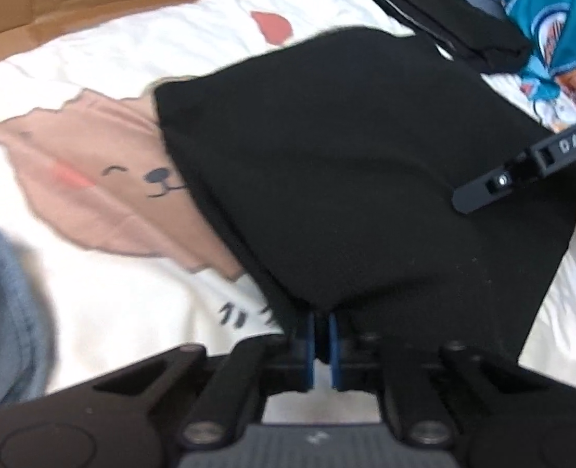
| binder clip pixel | Not in frame. |
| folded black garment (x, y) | (441,12) |
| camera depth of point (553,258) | 25.0 cm. |
